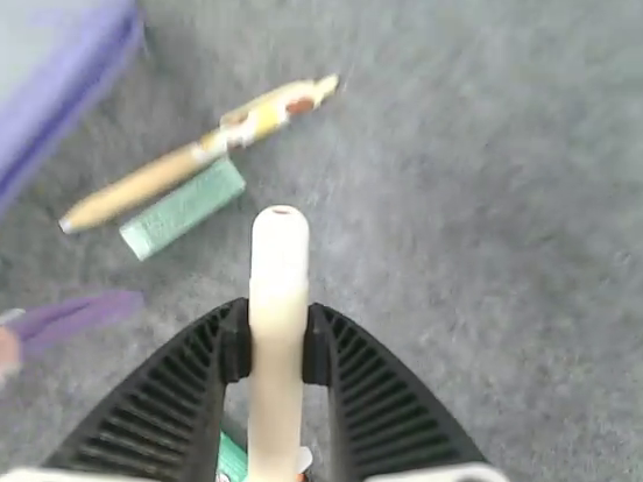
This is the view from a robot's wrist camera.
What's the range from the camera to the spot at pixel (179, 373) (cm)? Looks like 10.1cm.
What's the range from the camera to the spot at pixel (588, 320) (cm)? Looks like 27.6cm.
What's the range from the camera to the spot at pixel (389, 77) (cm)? Looks like 26.0cm.
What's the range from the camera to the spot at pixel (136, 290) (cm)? Looks like 24.8cm.
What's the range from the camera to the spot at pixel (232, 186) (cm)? Looks like 23.6cm.
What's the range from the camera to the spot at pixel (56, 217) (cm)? Looks like 24.3cm.
